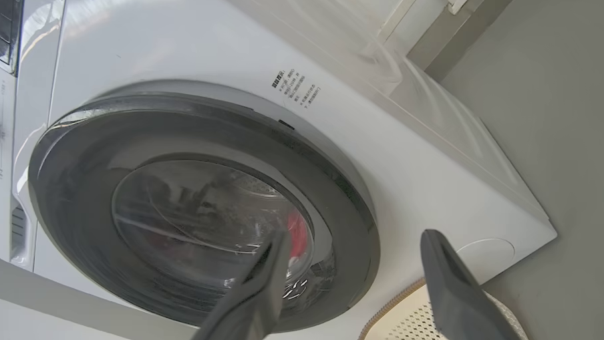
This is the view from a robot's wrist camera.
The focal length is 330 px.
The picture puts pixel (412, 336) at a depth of 60 centimetres.
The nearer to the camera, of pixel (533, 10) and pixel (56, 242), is pixel (56, 242).
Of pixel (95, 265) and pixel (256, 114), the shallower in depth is pixel (256, 114).
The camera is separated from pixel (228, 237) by 65 centimetres.
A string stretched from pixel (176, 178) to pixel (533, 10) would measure 101 centimetres.
